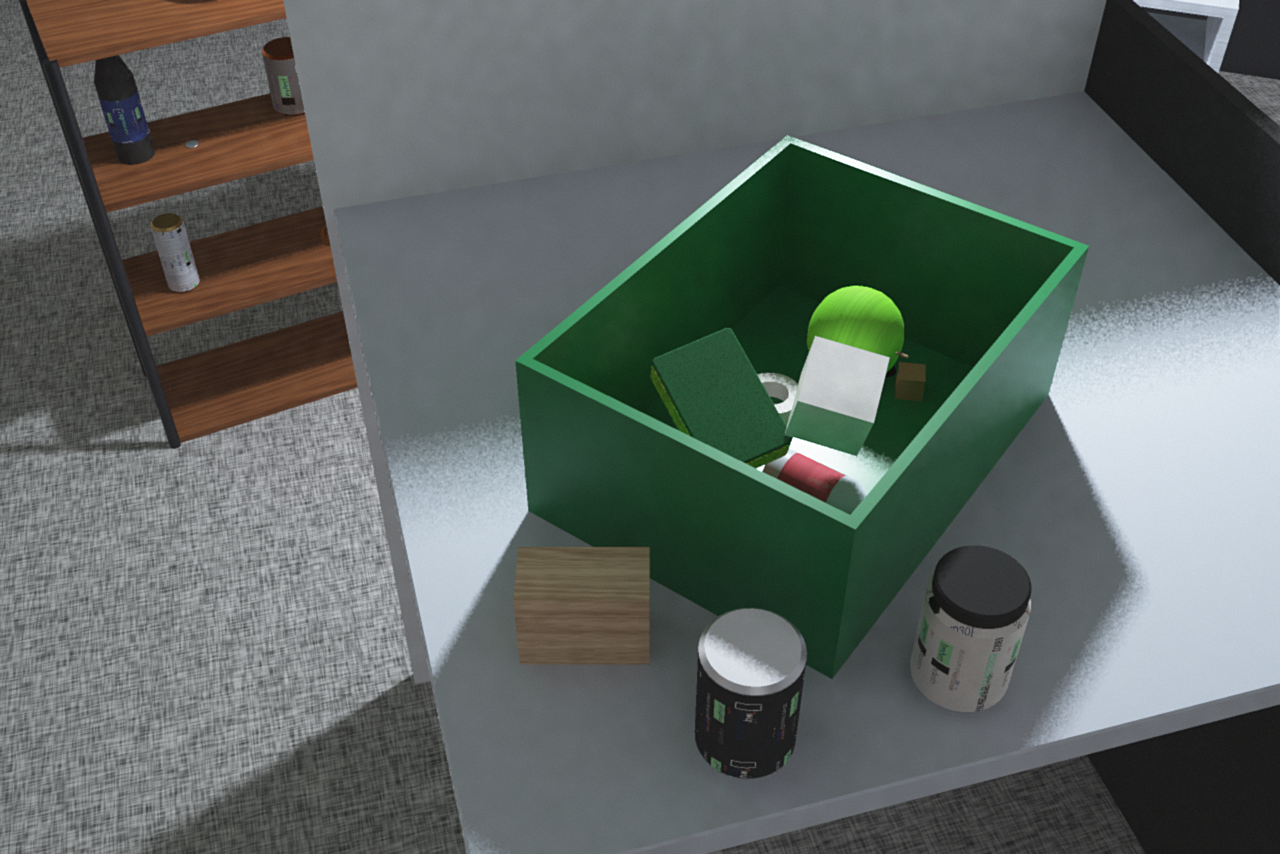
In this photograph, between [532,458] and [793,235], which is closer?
[532,458]

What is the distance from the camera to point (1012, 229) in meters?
1.197

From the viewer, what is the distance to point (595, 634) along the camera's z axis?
1039 mm

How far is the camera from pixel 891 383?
4.251 feet

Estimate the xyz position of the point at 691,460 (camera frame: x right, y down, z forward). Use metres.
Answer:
(0.037, 0.024, 1.003)

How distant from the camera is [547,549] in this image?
1.049 m

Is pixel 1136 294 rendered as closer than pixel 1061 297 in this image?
No

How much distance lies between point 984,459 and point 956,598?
0.242 metres

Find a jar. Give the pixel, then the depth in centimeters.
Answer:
(971, 628), 96.6 centimeters

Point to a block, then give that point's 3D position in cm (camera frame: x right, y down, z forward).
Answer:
(837, 396), at (14.9, -2.3, 104.1)

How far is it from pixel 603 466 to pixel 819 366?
0.603ft

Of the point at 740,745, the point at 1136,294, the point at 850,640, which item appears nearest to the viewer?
the point at 740,745

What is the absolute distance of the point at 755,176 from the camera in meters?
1.258

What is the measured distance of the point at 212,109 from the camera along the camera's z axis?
92.31 inches

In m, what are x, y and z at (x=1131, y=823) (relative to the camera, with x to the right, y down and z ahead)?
(0.684, 0.552, 1.921)

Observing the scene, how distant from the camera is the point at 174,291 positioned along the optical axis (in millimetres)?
2386

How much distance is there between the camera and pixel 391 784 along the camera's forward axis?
198.0 centimetres

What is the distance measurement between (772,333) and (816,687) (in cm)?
41.7

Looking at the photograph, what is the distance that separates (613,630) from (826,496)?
221 millimetres
